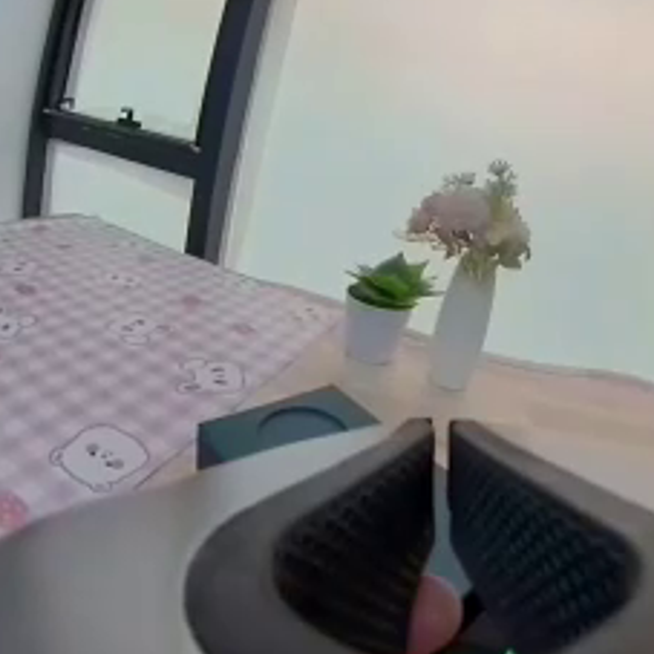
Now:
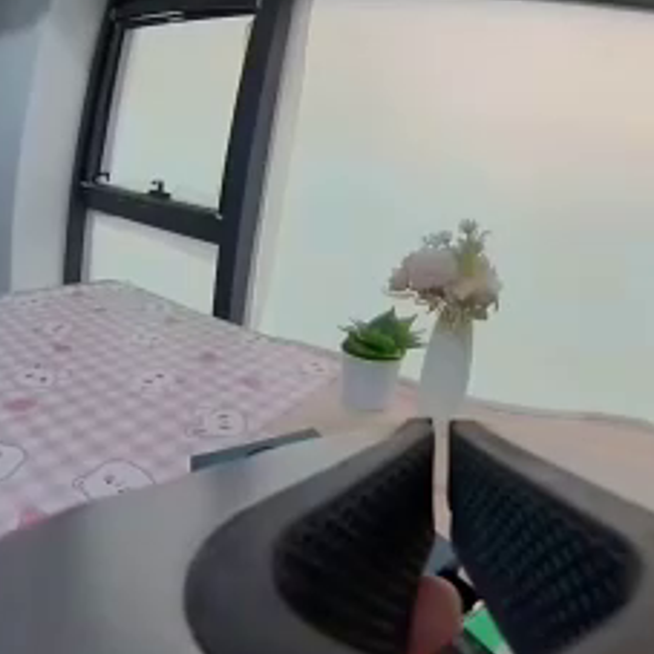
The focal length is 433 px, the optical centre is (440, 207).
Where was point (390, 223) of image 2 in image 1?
[383, 165]
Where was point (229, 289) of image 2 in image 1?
[204, 227]
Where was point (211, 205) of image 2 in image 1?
[187, 137]
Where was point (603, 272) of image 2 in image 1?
[601, 230]
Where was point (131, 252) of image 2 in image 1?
[96, 184]
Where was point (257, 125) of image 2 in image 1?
[244, 51]
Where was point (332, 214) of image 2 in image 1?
[320, 152]
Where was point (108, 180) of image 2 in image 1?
[72, 106]
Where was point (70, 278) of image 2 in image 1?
[29, 211]
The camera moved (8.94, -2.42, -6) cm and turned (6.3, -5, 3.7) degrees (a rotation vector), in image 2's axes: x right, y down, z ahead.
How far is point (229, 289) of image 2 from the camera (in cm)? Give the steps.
Match in image 1: (204, 227)
Lens distortion: too large to triangulate
Depth by eye ≈ 131.3 cm
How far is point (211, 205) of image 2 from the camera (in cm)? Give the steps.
Match in image 1: (187, 137)
Lens distortion: too large to triangulate
Depth by eye ≈ 144.7 cm
